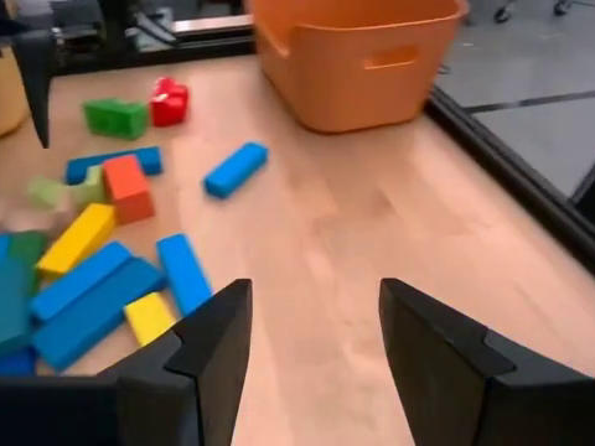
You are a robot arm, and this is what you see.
The spot at x=383, y=43 or the spot at x=520, y=41, farther from camera?
The spot at x=520, y=41

Is it the case that the spot at x=242, y=258 lies farther from the camera than the spot at x=485, y=22?
No

Tell me how far it is between the spot at x=242, y=258 and the spot at x=520, y=41. [centimetres]
326.6 centimetres

Could you estimate how far the spot at x=466, y=67 is from the camera? [centimetres]
255.0 centimetres

Has the spot at x=223, y=124 got more than 90 centimetres of space between it and the camera?
No

For this image, determine the depth of the spot at x=143, y=280. [centimetres]
28.3 centimetres

